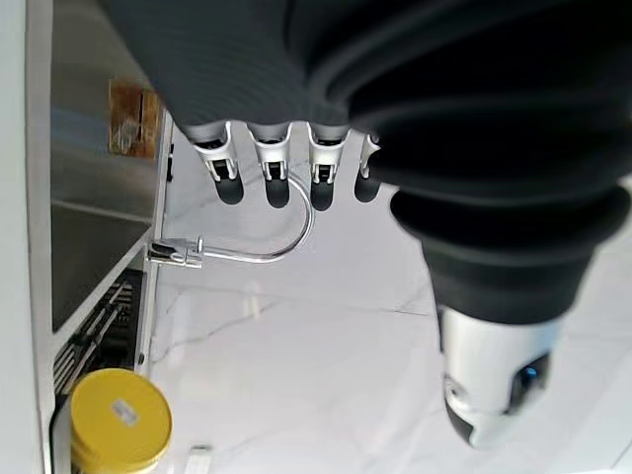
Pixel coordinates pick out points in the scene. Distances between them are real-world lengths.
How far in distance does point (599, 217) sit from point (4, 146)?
26.3 cm

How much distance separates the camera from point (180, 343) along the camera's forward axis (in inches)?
31.72

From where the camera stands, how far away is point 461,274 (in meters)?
0.070

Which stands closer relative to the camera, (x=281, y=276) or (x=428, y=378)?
(x=281, y=276)

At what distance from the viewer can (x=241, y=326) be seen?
83.2 cm

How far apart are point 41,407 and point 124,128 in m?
0.432

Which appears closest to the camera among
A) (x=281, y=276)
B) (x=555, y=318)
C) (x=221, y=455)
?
(x=555, y=318)

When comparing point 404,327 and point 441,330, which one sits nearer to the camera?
point 441,330

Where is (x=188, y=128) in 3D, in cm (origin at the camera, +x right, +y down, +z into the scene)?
(-4.2, -4.0, 9.8)

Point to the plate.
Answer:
(118,422)

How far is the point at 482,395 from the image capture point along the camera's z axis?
0.098 metres

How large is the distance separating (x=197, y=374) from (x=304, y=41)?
0.946 meters

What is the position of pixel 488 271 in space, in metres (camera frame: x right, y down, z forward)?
(0.036, 0.003, 0.066)

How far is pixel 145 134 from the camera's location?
527mm

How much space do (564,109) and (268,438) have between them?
1167 mm

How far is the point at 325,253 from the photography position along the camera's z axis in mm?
813

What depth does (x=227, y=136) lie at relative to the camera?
12.2cm

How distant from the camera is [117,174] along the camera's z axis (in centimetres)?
53.5
